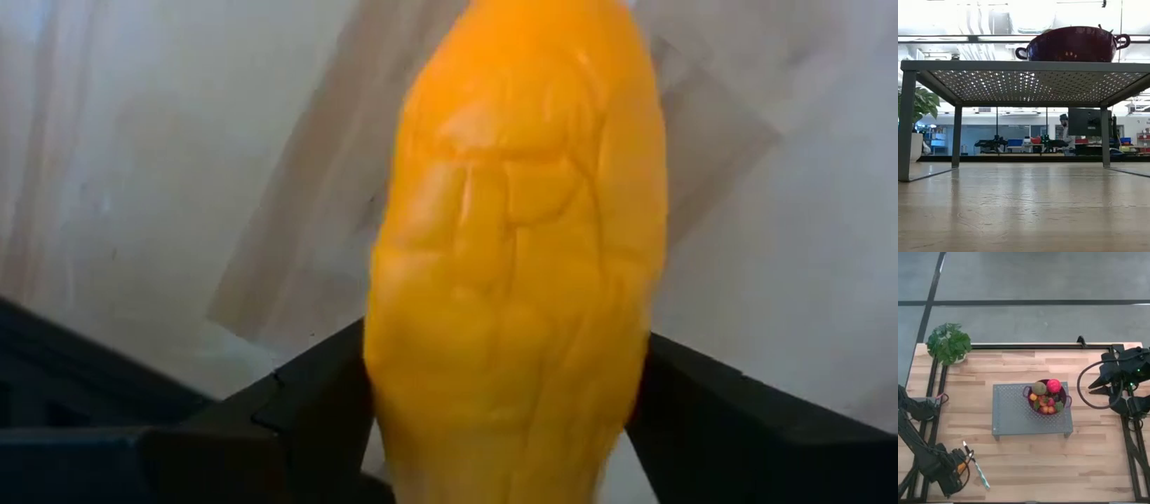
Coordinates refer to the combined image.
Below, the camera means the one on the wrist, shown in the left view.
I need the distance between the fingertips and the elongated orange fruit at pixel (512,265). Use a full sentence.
The straight-line distance between the gripper tips and the elongated orange fruit at pixel (512,265) is 0.046 metres.
